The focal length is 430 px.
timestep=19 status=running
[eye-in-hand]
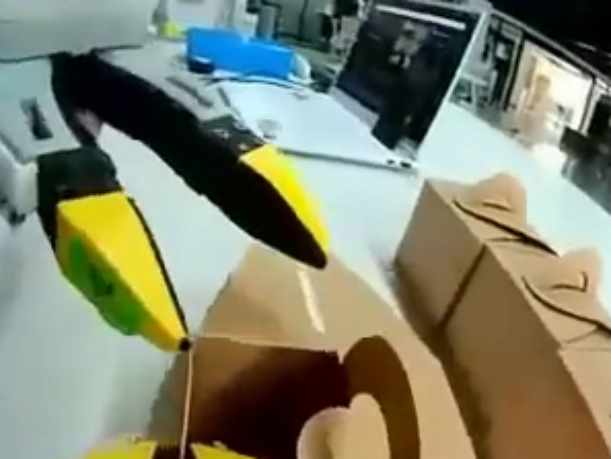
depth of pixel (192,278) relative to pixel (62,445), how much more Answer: approximately 5.3 inches
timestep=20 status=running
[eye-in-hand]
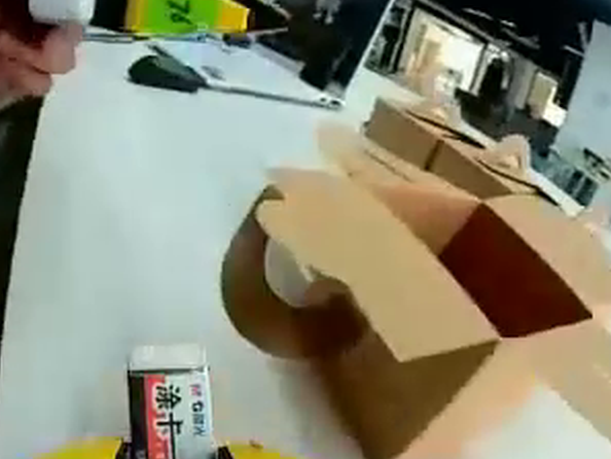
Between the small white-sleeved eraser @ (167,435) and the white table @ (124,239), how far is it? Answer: approximately 6.0 inches
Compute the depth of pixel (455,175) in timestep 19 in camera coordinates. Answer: approximately 27.3 inches
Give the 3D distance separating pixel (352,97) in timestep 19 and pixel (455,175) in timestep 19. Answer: approximately 9.4 inches
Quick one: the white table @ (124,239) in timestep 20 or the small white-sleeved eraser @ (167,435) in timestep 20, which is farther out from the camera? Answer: the white table
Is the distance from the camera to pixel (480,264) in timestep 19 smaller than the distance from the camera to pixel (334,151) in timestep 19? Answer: yes
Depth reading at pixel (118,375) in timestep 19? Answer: approximately 8.0 inches
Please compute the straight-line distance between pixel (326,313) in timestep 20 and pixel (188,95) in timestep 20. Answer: approximately 18.2 inches
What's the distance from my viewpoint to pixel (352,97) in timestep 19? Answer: approximately 31.0 inches
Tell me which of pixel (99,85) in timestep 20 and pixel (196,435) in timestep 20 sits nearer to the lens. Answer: pixel (196,435) in timestep 20
